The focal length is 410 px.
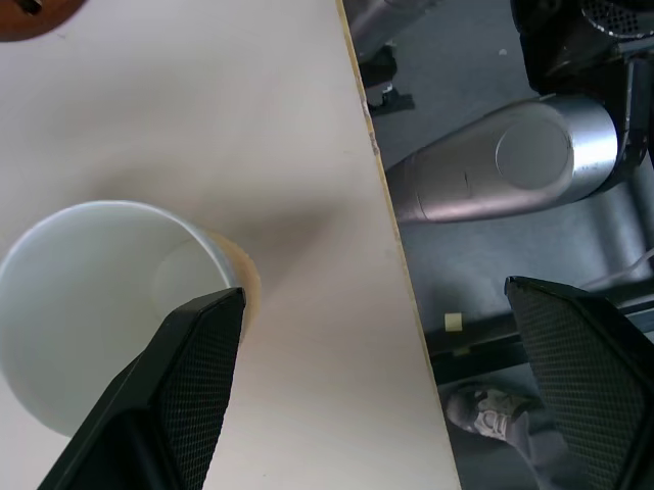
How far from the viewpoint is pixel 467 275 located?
3.122ft

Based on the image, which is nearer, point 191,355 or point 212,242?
point 191,355

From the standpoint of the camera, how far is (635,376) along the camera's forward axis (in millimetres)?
61

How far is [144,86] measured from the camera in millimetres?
207

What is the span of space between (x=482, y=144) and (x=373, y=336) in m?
0.228

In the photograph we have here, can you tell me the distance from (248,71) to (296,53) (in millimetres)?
26

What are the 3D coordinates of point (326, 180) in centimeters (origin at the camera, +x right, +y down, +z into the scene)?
(0.0, -3.5, 20.9)

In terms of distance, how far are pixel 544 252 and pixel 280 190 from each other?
2.967ft

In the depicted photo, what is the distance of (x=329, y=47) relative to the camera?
204mm

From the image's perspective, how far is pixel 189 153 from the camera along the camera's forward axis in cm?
20.9

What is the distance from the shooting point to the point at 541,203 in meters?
0.335

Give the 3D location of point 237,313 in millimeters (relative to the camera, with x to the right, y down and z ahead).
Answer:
(-22, 17, 100)

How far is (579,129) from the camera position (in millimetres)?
298

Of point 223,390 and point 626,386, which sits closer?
point 626,386

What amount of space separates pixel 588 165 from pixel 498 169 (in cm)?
6.7

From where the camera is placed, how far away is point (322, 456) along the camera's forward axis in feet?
0.718

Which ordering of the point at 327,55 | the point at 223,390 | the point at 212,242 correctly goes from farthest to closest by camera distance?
the point at 327,55
the point at 212,242
the point at 223,390

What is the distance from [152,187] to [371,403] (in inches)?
6.45

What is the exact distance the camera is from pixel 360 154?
0.208 metres

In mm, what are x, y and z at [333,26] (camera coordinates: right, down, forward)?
(3, -113, 203)

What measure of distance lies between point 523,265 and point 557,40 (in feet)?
2.424

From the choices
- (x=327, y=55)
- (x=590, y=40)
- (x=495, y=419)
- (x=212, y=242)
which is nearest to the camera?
(x=212, y=242)

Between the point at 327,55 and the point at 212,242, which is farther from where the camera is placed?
the point at 327,55
